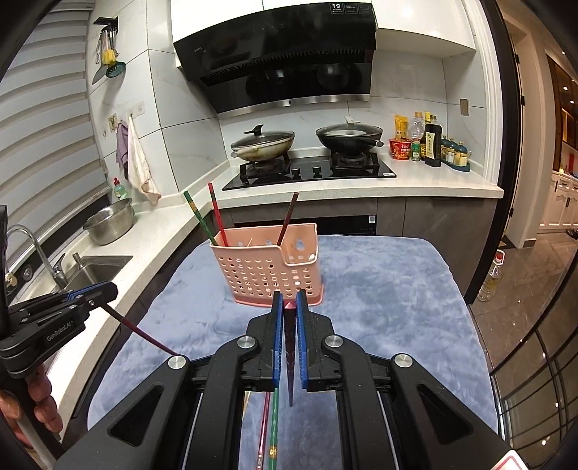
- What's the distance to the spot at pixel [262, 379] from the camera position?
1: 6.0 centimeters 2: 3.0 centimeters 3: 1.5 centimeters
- 1
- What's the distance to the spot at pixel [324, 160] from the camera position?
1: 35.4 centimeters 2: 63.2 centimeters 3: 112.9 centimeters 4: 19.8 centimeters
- 3
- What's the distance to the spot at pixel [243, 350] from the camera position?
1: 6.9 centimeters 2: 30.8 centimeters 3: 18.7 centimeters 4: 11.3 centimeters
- 1
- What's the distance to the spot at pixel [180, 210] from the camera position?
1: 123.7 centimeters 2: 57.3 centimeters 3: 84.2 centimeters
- 3
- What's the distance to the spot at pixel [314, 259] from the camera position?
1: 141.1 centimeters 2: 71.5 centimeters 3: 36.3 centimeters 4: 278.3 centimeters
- 3
